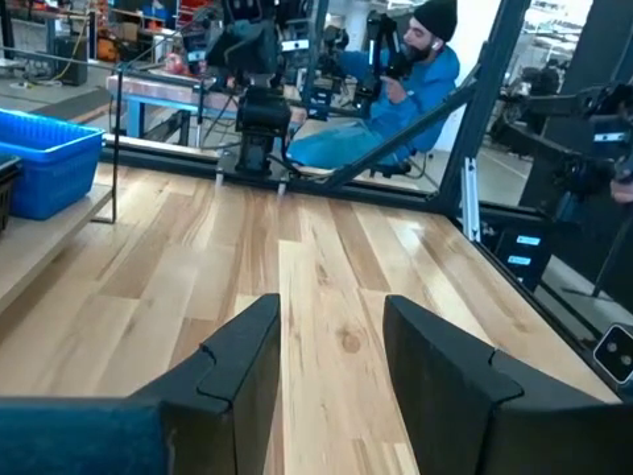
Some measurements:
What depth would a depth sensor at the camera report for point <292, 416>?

approximately 31 centimeters

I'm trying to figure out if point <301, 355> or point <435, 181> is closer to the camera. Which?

point <301, 355>

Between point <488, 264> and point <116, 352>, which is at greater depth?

point <488, 264>

